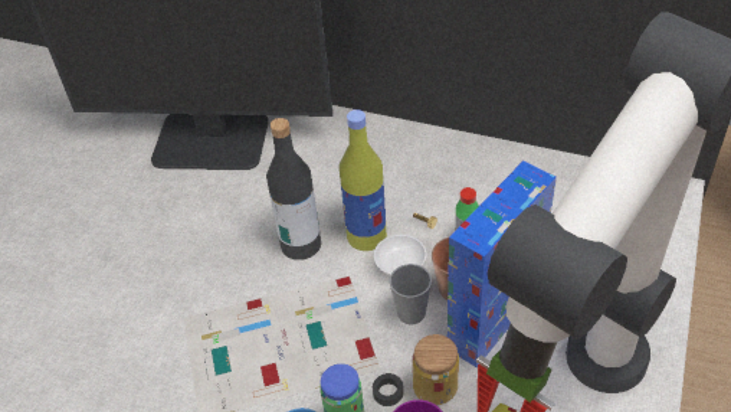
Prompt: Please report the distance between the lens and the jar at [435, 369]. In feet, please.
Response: about 4.2 ft

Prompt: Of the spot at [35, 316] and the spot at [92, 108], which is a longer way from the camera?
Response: the spot at [92, 108]

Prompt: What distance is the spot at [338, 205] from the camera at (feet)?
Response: about 5.5 ft

